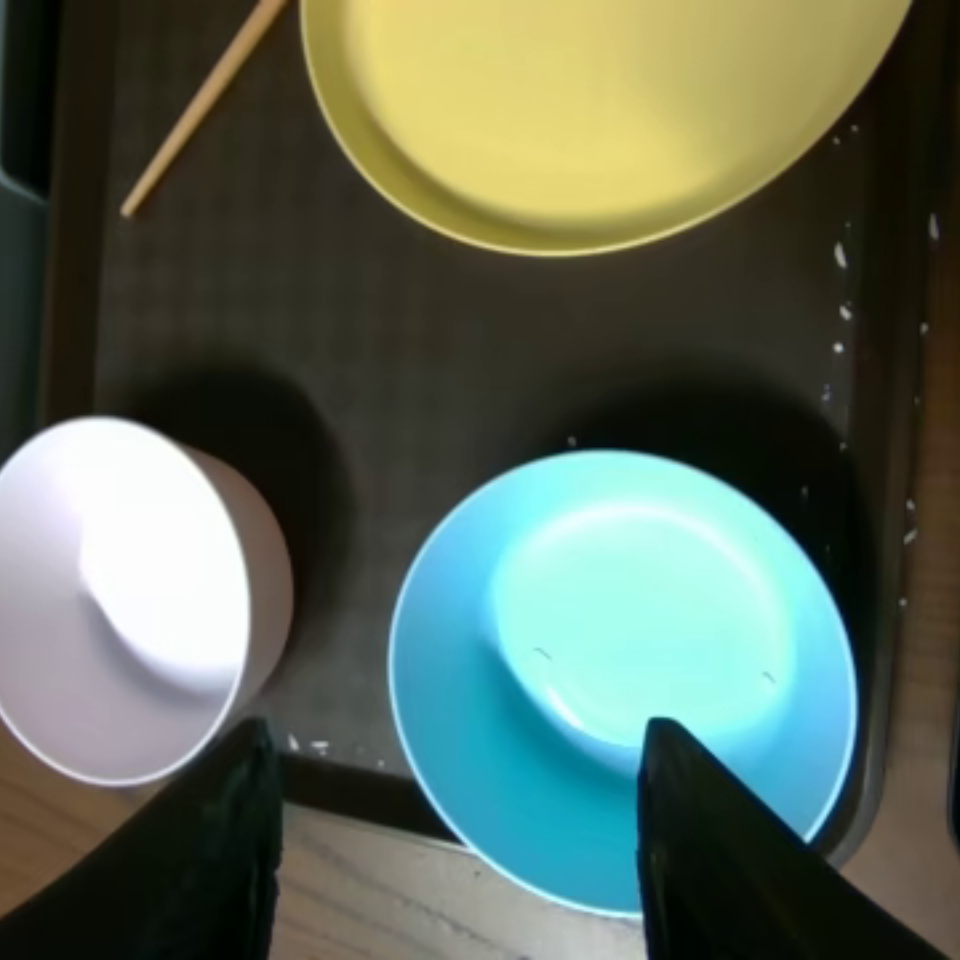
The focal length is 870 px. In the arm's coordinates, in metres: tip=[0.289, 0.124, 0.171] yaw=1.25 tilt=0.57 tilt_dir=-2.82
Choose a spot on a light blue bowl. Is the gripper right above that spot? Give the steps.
Light blue bowl: at (612, 604)
Where the gripper would land: (661, 606)
Error right in the image: about -0.015 m
Error up in the image: about 0.000 m
Image right, in the arm's axes = (cos(yaw), sin(yaw)) = (cos(1.25), sin(1.25)) = (0.315, 0.949)
Image up, in the arm's axes = (-sin(yaw), cos(yaw)) = (-0.949, 0.315)
Move = error right * image right + error up * image up = -0.015 * (0.315, 0.949) + 0.000 * (-0.949, 0.315) = (-0.005, -0.014) m
New position = tip + move = (0.289, 0.124) + (-0.005, -0.014) = (0.284, 0.110) m
Distance to move = sqrt((-0.005)^2 + (-0.014)^2) = 0.015 m
Lined up (within 0.02 m)? 0.015 < 0.02, so yes
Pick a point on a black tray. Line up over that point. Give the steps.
Black tray: at (377, 358)
Where the gripper would land: (661, 606)
Error right in the image: about -0.095 m
Error up in the image: about 0.079 m
Image right, in the arm's axes = (cos(yaw), sin(yaw)) = (cos(1.25), sin(1.25)) = (0.315, 0.949)
Image up, in the arm's axes = (-sin(yaw), cos(yaw)) = (-0.949, 0.315)
Move = error right * image right + error up * image up = -0.095 * (0.315, 0.949) + 0.079 * (-0.949, 0.315) = (-0.105, -0.065) m
New position = tip + move = (0.289, 0.124) + (-0.105, -0.065) = (0.184, 0.059) m
Distance to move = sqrt((-0.105)^2 + (-0.065)^2) = 0.123 m
Lined up before the move (within 0.02 m)? 0.123 >= 0.02, so no
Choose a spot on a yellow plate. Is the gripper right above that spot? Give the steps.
Yellow plate: at (566, 124)
Where the gripper would land: (661, 606)
Error right in the image: about -0.028 m
Error up in the image: about 0.149 m
Image right, in the arm's axes = (cos(yaw), sin(yaw)) = (cos(1.25), sin(1.25)) = (0.315, 0.949)
Image up, in the arm's axes = (-sin(yaw), cos(yaw)) = (-0.949, 0.315)
Move = error right * image right + error up * image up = -0.028 * (0.315, 0.949) + 0.149 * (-0.949, 0.315) = (-0.150, 0.020) m
New position = tip + move = (0.289, 0.124) + (-0.150, 0.020) = (0.139, 0.144) m
Distance to move = sqrt((-0.150)^2 + 0.020^2) = 0.151 m
Lined up (within 0.02 m)? 0.151 >= 0.02, so no
